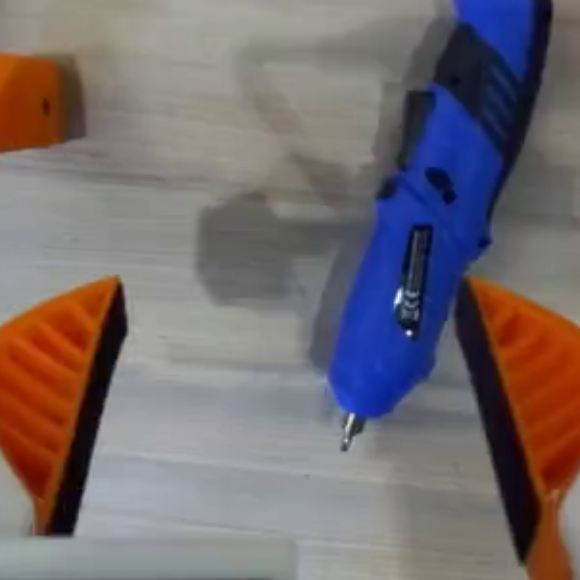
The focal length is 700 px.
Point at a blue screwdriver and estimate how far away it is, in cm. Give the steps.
Location: (467, 112)
Endpoints: (376, 196), (489, 233)
Apparent size = √((489 - 376)² + (233 - 196)²) = 119 px
Real size ≈ 5.2 cm
Depth = focal length × real size / apparent size = 700 × 5.2 / 119 = 30.6 cm
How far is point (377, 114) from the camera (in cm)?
33.2
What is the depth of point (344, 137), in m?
0.335
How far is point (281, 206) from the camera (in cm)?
34.4
